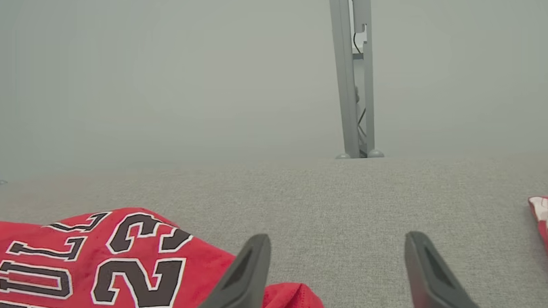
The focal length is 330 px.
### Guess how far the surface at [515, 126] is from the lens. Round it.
Its depth is about 0.66m.

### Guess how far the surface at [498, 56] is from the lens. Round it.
The surface at [498, 56] sits about 0.62m away.

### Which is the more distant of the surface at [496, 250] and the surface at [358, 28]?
The surface at [358, 28] is farther.

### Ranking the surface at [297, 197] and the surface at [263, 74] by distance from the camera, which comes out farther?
I'd go with the surface at [263, 74].

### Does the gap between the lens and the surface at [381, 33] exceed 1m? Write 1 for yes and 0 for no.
0

